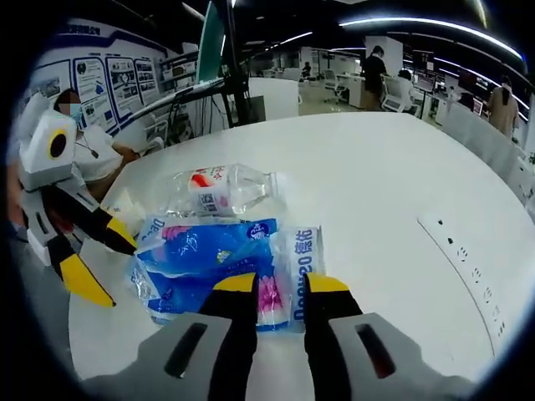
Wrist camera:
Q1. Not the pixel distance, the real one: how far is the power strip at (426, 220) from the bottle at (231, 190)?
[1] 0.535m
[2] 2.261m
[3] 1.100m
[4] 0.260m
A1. 4

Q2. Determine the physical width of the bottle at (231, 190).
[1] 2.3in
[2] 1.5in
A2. 1

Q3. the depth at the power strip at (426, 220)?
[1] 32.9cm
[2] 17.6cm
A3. 2

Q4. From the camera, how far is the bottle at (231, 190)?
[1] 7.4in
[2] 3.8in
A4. 1

